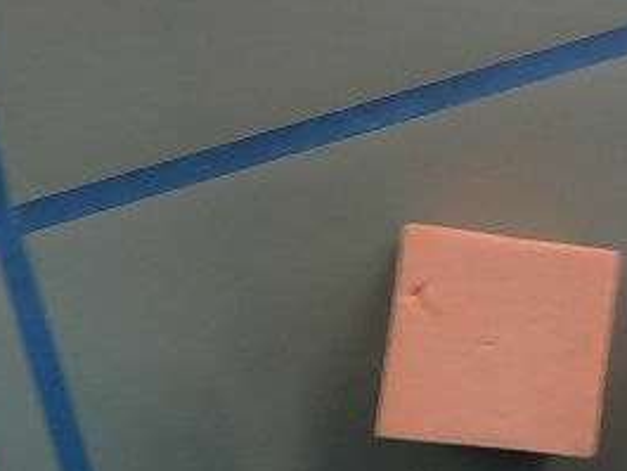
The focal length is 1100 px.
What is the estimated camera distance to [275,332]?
0.373m

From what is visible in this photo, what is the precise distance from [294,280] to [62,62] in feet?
0.345

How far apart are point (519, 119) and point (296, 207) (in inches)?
3.18

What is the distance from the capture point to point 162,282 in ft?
1.231

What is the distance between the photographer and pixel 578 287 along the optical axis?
309 millimetres

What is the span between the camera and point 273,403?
0.373 m

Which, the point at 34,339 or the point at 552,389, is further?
the point at 34,339

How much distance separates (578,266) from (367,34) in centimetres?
11.5

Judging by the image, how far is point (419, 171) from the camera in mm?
370

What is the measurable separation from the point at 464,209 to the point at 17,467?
0.170 meters

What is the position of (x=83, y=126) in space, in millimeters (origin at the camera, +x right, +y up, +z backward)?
(-75, 36, -377)

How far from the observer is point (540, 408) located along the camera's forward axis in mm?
309

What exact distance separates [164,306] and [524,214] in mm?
124

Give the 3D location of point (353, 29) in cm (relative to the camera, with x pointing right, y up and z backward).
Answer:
(1.4, 7.0, -37.2)

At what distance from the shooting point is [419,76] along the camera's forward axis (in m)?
0.370

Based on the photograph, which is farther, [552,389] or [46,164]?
[46,164]

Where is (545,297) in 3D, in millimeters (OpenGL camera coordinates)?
(66, -18, -309)

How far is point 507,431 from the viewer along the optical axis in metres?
0.310

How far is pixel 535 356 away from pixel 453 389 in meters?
0.026

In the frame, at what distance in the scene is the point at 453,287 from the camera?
12.27 inches
